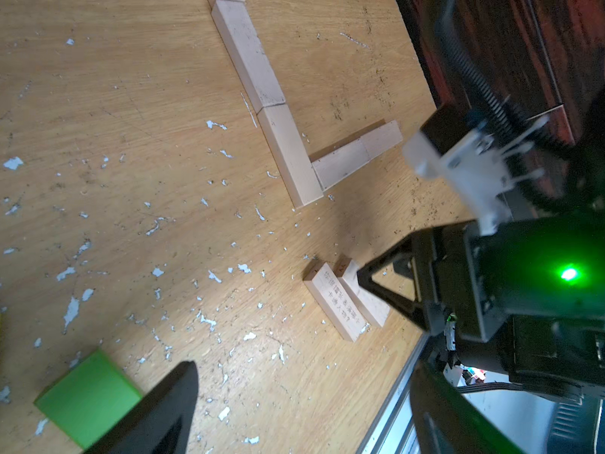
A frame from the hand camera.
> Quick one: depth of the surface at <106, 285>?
150 mm.
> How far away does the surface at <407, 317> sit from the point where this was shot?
190 mm.
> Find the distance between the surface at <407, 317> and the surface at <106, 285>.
202 mm.
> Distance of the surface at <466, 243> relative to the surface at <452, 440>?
116 mm.
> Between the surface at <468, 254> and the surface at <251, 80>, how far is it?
210 mm.
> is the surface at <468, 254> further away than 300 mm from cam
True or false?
False.
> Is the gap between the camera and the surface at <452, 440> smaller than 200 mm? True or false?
True.
